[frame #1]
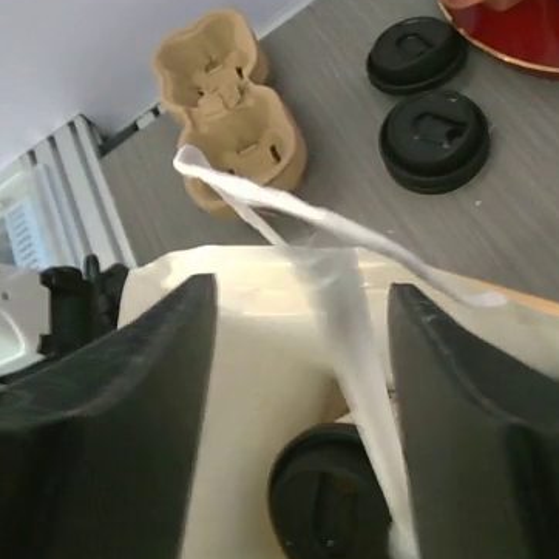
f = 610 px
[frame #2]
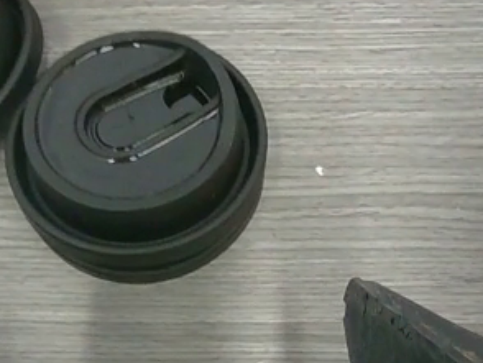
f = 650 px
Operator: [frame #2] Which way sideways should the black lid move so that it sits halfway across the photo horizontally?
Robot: right
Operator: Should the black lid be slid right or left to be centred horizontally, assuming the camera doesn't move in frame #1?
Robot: left
